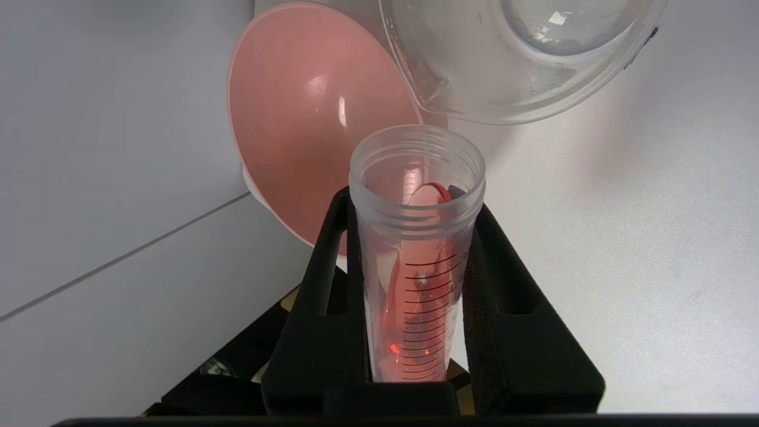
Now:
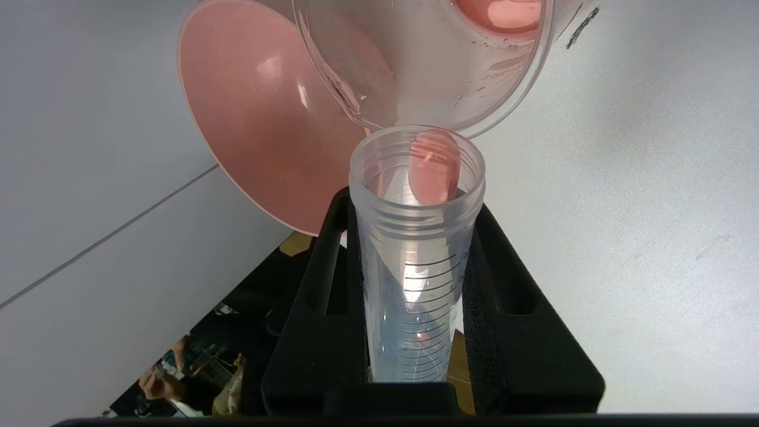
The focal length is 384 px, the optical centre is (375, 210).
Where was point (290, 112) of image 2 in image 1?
[327, 133]
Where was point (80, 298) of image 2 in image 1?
[79, 322]
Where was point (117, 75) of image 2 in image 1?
[162, 88]
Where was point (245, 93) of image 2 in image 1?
[286, 111]
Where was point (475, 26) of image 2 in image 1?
[528, 45]
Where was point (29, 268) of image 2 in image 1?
[36, 280]
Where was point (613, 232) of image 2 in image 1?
[669, 261]
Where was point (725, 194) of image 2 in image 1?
out of view
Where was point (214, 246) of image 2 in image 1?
[222, 284]
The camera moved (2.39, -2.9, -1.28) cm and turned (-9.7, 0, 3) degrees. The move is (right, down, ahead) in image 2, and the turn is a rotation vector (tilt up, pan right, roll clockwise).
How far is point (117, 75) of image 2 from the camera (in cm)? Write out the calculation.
Same point in image 1: (162, 88)
Lens distortion: small
With the camera's turn undone = (162, 88) rotated by (9.7, 0, -3) degrees = (139, 24)
Disparity in y = 24 − 75 = -51 px
Pixels from centre = 24 − 210 = -186 px
Depth = (focal length × move down − pixels from centre × move ahead) / disparity = (384 × (-2.9) − (-186) × (-1.28)) / (-51) = (-1113.6 − 238.08) / (-51) = -1351.68 / (-51) = 26.5 cm
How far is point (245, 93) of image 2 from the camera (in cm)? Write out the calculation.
Same point in image 1: (286, 111)
Lens distortion: small
With the camera's turn undone = (286, 111) rotated by (9.7, 0, -3) degrees = (274, 43)
Disparity in y = 43 − 93 = -50 px
Pixels from centre = 43 − 210 = -167 px
Depth = (focal length × move down − pixels from centre × move ahead) / disparity = (384 × (-2.9) − (-167) × (-1.28)) / (-50) = (-1113.6 − 213.76) / (-50) = -1327.36 / (-50) = 26.5 cm
